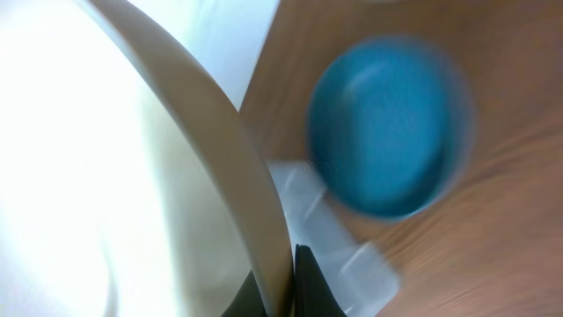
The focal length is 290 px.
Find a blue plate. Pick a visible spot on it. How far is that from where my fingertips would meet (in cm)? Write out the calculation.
Where the fingertips would meet: pixel (278, 262), depth: about 9.5 cm
Blue plate: pixel (391, 118), depth: about 34.9 cm
Forward = object depth - fingertip depth = 34.9 - 9.5 = 25.4 cm
Right of the fingertips: about 13.9 cm
Down from the fingertips: about -8.2 cm
Distance = sqrt(forward^2 + right^2 + down^2) = sqrt(25.4^2 + 13.9^2 + (-8.2)^2) = 30.1 cm
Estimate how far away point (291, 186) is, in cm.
51.7
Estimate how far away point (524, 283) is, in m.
0.265
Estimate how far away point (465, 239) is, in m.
0.300
